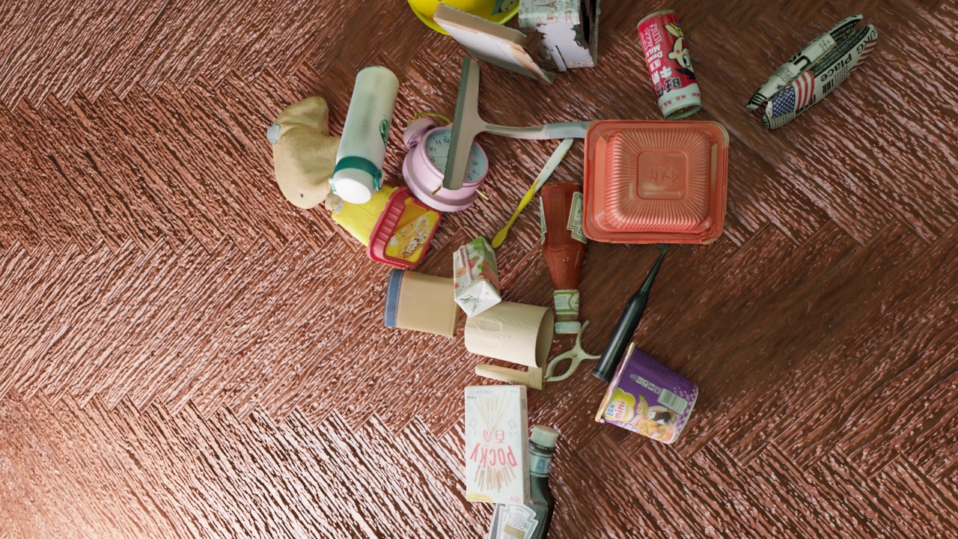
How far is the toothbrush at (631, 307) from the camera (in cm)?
91.0
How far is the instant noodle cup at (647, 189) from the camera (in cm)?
87.9
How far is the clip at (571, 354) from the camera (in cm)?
94.2
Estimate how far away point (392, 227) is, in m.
0.95
